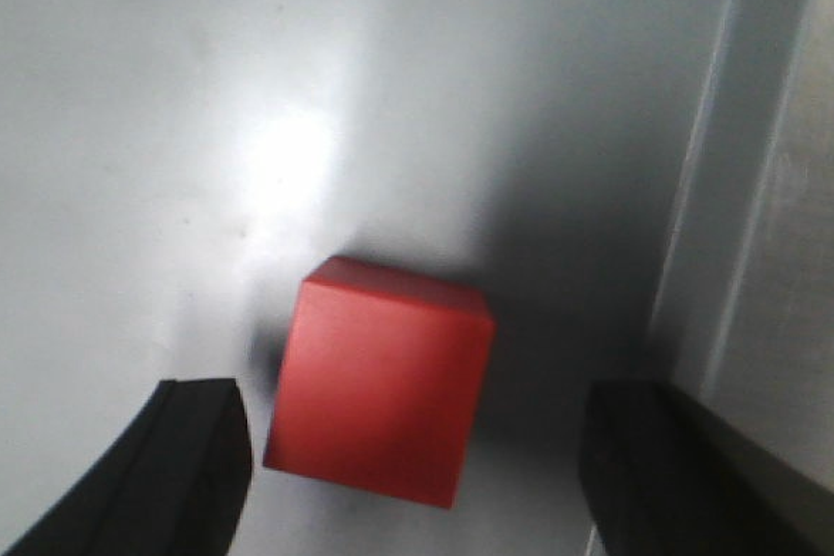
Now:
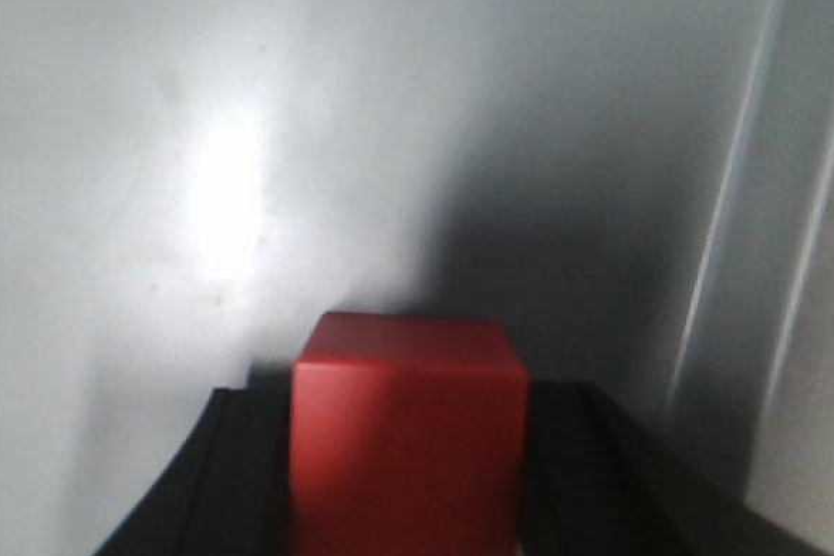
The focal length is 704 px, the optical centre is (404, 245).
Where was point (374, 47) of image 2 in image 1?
[380, 6]
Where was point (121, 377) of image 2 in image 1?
[158, 300]
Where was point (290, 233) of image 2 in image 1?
[305, 174]
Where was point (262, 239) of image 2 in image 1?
[280, 179]
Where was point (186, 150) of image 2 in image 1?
[214, 99]
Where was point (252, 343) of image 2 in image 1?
[272, 271]
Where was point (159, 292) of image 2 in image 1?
[191, 225]
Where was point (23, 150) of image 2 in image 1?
[72, 99]
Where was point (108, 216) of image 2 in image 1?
[146, 158]
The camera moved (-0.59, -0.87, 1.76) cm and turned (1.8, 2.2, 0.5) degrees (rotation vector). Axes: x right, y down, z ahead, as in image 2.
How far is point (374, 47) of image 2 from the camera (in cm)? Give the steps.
In image 1: (380, 6)
Lens distortion: small
Corrected for the turn = (380, 6) rotated by (-1.8, -2.2, -0.5) degrees = (351, 30)
Shift in x = 351 − 374 = -23 px
Pixels from centre = 351 − 404 = -53 px
Depth = (focal length × move right − pixels from centre × move ahead) ÷ shift = (704 × (-0.59) − (-53) × 1.76) ÷ (-23) = (-415.36 − (-93.28)) ÷ (-23) = -322.08 ÷ (-23) = 14.0 cm
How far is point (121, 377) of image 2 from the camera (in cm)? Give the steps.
In image 1: (158, 300)
Lens distortion: small
Corrected for the turn = (158, 300) rotated by (-1.8, -2.2, -0.5) degrees = (127, 326)
Shift in y = 326 − 377 = -51 px
Pixels from centre = 326 − 245 = 81 px
Depth = (focal length × move down − pixels from centre × move ahead) ÷ shift = (704 × (-0.87) − 81 × 1.76) ÷ (-51) = (-612.48 − 142.56) ÷ (-51) = -755.04 ÷ (-51) = 14.8 cm
